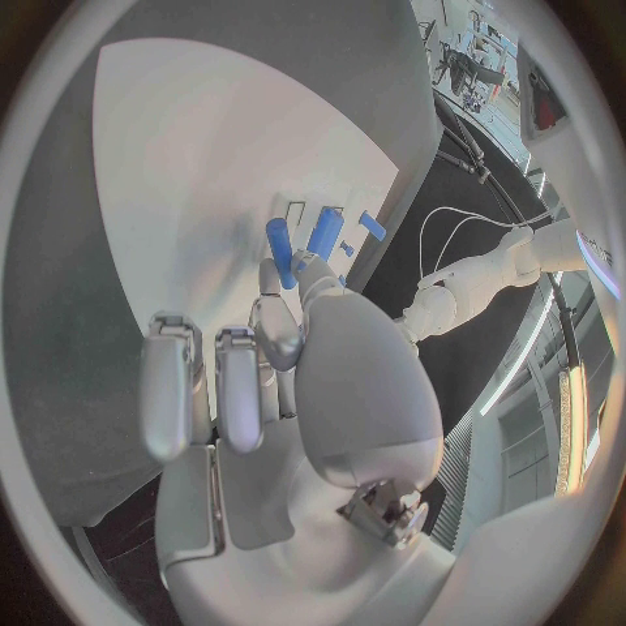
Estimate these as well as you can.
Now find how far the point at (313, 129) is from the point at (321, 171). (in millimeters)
It's about 35 mm.
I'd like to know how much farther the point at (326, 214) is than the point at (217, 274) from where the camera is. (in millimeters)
The point at (326, 214) is 28 mm farther back.
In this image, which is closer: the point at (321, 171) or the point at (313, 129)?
The point at (313, 129) is in front.
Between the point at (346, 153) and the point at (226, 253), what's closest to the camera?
That's the point at (226, 253).
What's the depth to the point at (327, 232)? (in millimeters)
It's roughly 156 mm from the lens.
